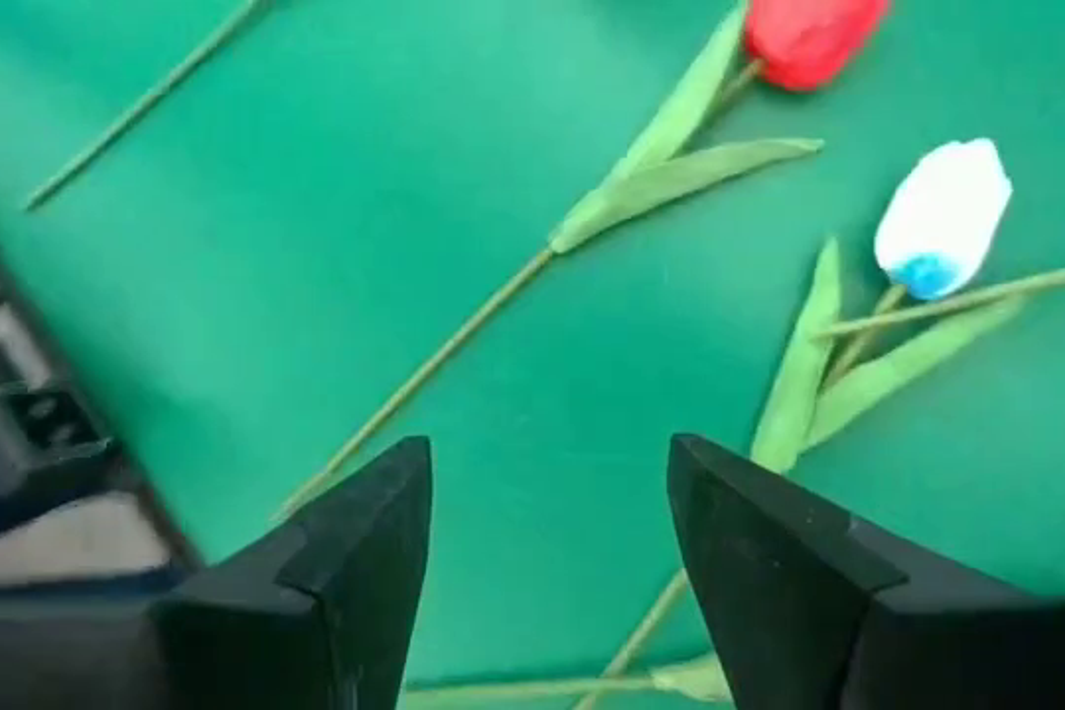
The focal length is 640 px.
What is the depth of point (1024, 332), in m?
0.216
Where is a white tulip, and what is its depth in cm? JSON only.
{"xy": [939, 213], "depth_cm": 20.9}
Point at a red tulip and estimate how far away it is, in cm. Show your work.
Pixel: (813, 36)
Opposite edges: (744, 45), (864, 45)
Size in pixels = 864 - 744 = 120 px
True size ≈ 4.0 cm
Depth = focal length * true size / size in pixels = 640 * 4.0 / 120 = 21.3 cm
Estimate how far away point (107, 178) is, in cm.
32.7
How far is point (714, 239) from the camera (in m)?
0.244
